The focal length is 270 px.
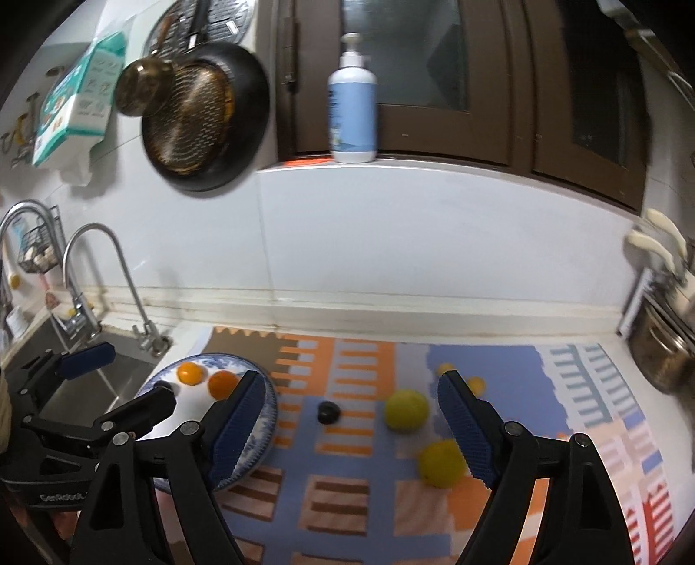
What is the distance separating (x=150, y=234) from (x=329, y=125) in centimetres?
35.6

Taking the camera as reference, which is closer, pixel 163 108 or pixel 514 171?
pixel 163 108

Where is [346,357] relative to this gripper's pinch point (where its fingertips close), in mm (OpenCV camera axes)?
(-8, 44, 234)

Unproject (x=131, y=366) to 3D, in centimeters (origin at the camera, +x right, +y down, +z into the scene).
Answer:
(-39.6, 12.2, 34.9)

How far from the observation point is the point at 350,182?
1.018 ft

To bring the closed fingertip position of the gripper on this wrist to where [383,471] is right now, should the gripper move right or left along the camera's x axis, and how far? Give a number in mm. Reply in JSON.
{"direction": "right", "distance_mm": 31}

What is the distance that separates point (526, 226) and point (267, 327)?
0.42 metres

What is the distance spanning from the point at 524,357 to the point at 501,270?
13.9 centimetres

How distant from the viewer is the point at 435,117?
307mm

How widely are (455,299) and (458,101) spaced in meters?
0.31

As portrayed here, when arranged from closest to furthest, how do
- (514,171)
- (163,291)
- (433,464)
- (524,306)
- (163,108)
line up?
(433,464)
(163,108)
(514,171)
(524,306)
(163,291)

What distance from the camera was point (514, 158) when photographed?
31.6cm

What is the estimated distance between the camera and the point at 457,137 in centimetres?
31.7

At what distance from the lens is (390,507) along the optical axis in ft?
0.62

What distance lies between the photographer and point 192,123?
0.23m

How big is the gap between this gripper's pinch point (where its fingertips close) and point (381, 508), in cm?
16.9

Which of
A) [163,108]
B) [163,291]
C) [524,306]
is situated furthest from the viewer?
[163,291]

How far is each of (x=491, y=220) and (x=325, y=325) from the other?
289mm

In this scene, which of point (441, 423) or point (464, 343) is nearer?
point (441, 423)

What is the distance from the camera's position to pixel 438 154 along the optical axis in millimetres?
336

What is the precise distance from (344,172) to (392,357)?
0.25m

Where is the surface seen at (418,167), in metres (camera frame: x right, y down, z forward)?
(0.083, -0.162, 0.296)

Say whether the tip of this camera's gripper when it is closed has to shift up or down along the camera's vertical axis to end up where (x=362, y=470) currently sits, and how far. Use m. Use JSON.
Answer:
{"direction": "down", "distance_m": 0.133}

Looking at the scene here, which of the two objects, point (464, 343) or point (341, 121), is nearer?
point (341, 121)

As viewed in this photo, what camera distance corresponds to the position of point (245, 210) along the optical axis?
33.9 centimetres

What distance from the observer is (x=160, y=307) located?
0.44m

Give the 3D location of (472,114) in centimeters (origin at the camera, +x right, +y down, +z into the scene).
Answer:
(17.7, -27.0, 29.4)
